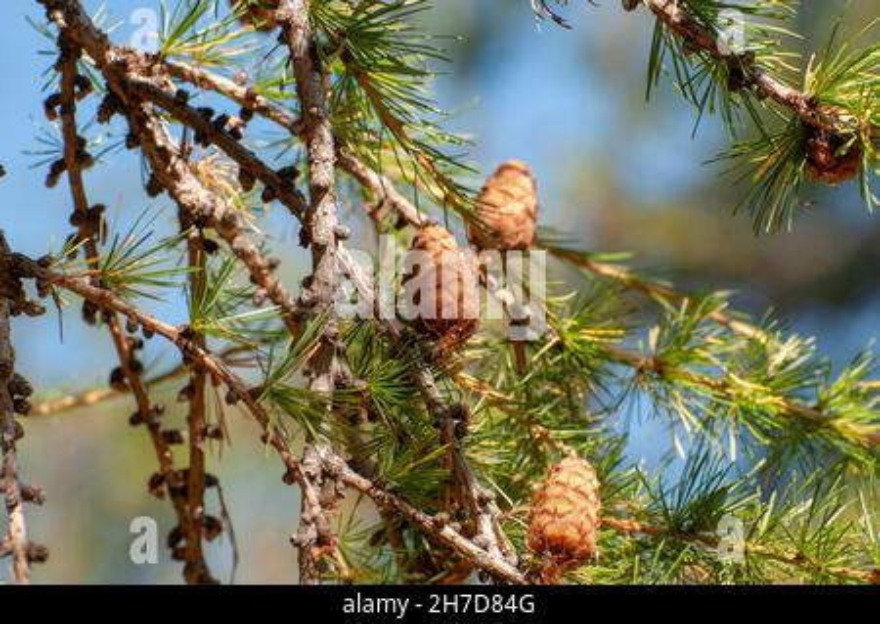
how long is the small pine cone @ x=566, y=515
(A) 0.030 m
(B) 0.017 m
A

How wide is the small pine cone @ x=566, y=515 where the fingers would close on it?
0.017 m

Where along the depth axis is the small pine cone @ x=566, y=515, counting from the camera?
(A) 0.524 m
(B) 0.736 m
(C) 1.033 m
A

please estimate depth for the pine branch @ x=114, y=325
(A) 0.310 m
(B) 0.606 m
B

